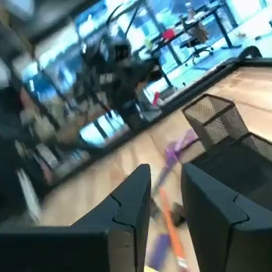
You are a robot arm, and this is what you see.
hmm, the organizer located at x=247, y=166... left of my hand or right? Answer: right
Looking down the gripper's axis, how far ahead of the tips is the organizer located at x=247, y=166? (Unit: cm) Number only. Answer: 22.2
